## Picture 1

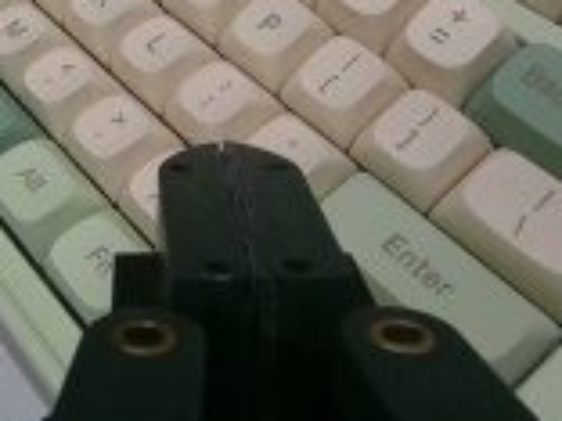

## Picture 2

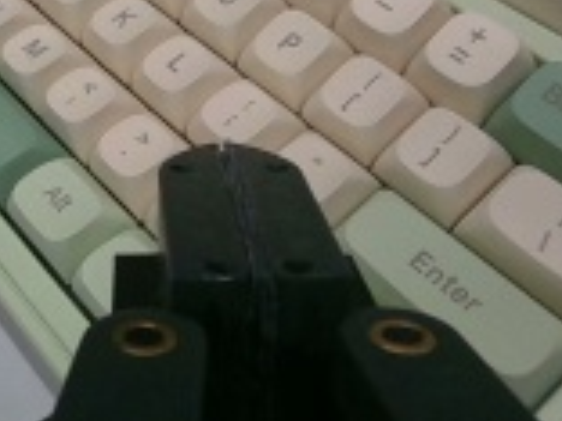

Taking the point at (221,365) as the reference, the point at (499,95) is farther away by 74 millimeters.
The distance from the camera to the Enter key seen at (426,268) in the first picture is 130 millimeters.
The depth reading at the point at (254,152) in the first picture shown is 107 millimeters.
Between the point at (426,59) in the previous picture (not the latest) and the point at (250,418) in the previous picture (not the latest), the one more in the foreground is the point at (250,418) in the previous picture (not the latest).
